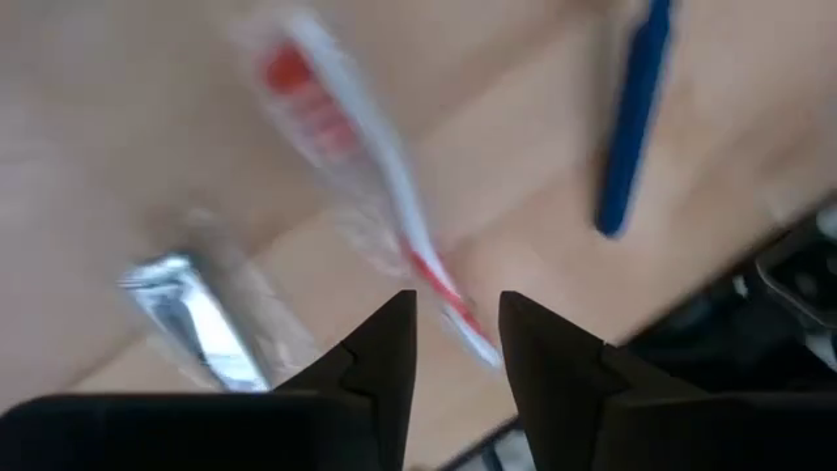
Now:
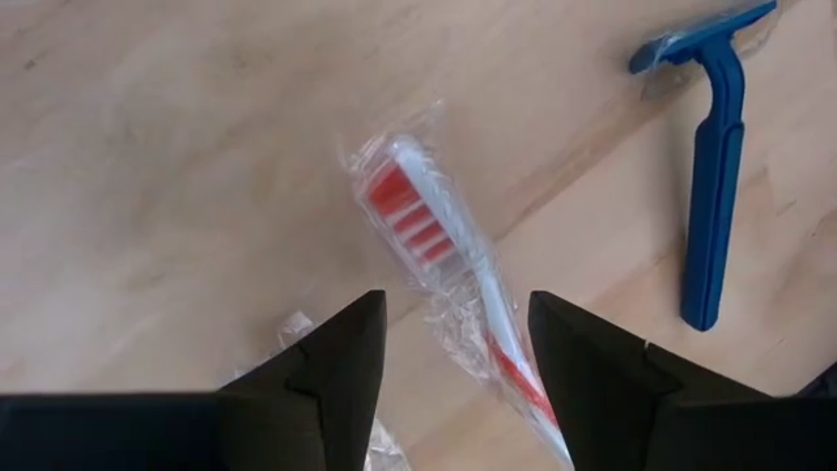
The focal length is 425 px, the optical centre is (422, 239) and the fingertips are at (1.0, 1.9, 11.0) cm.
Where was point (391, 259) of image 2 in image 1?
[293, 150]
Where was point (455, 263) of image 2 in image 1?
[364, 160]
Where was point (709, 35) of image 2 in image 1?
out of view
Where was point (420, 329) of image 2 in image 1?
[329, 226]
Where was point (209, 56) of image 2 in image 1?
out of view
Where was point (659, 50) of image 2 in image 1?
out of view
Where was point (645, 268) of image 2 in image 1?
[563, 178]
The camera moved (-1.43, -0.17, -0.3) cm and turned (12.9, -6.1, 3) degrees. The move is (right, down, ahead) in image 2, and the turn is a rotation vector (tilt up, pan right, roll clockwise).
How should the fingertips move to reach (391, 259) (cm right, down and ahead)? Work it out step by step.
Match in image 1: (293, 150)
Lens distortion: small
With the camera's turn undone = (293, 150) rotated by (-12.9, 6.1, -3) degrees = (341, 253)
Disparity in x = 341 − 391 = -50 px
Pixels from centre = 341 − 422 = -81 px
Depth = (focal length × move right − pixels from centre × move ahead) / disparity = (425 × (-1.43) − (-81) × (-0.3)) / (-50) = (-607.75 − 24.3) / (-50) = -632.05 / (-50) = 12.6 cm
Right of the camera = (x − centre x) × depth / focal length = (391 − 422) × 12.6 / 425 = -0.9 cm
Down from the camera = (y − centre y) × depth / focal length = (259 − 239) × 12.6 / 425 = 0.6 cm
Offset = (right, down, depth) − fingertips = (-0.9, 0.6, 12.6) − (1.0, 1.9, 11.0) = (-1.9, -1.3, 1.6) cm
Between the fingers? no
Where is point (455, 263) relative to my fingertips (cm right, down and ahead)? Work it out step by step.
Match in image 1: (364, 160)
Lens distortion: small
With the camera's turn undone = (364, 160) rotated by (-12.9, 6.1, -3) degrees = (409, 259)
Disparity in x = 409 − 455 = -46 px
Pixels from centre = 409 − 422 = -13 px
Depth = (focal length × move right − pixels from centre × move ahead) / disparity = (425 × (-1.43) − (-13) × (-0.3)) / (-46) = (-607.75 − 3.9) / (-46) = -611.65 / (-46) = 13.3 cm
Right of the camera = (x − centre x) × depth / focal length = (455 − 422) × 13.3 / 425 = 1.0 cm
Down from the camera = (y − centre y) × depth / focal length = (263 − 239) × 13.3 / 425 = 0.8 cm
Offset = (right, down, depth) − fingertips = (1.0, 0.8, 13.3) − (1.0, 1.9, 11.0) = (0.0, -1.1, 2.3) cm
Between the fingers? no
